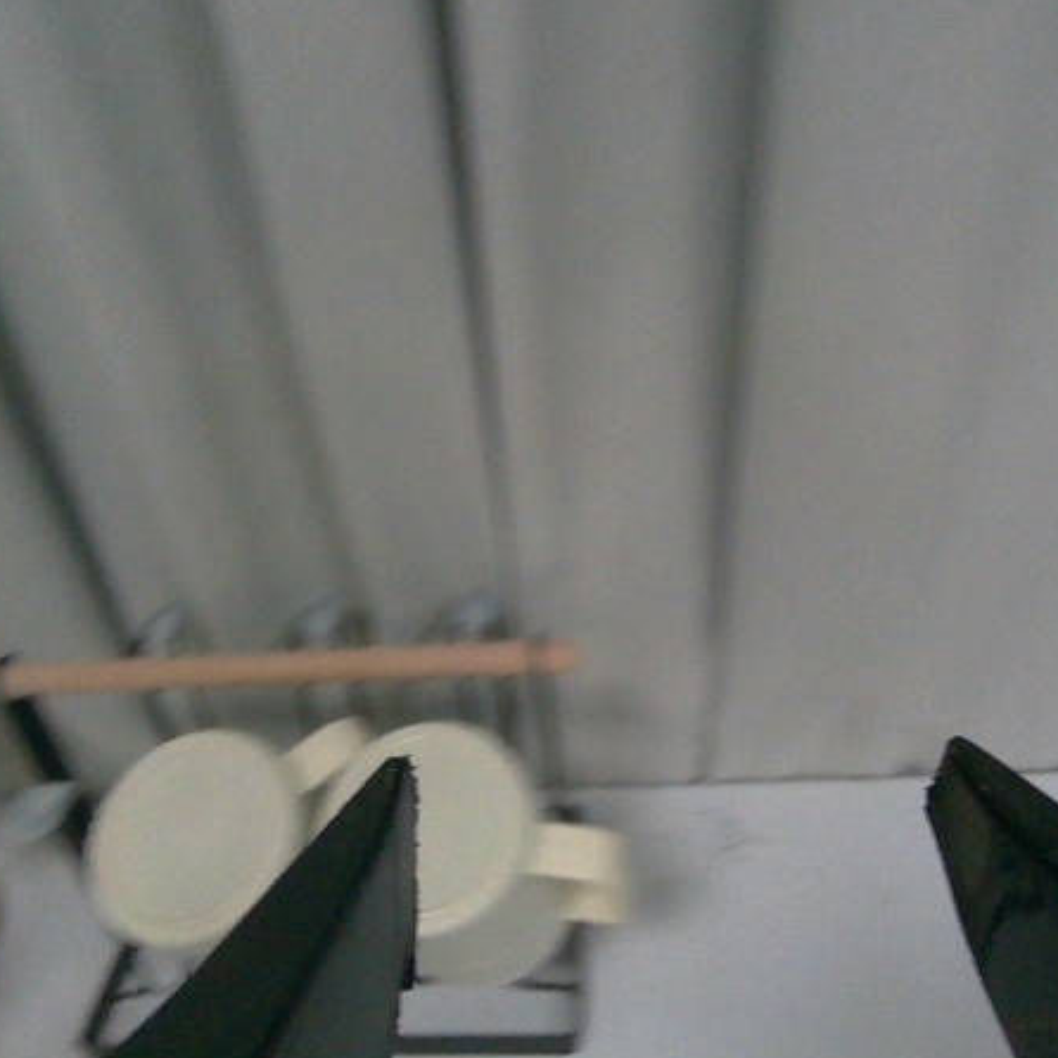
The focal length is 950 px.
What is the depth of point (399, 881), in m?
0.09
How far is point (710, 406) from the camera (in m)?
0.34
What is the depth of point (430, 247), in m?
0.30
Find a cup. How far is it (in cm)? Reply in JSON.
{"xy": [511, 876], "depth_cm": 29.4}
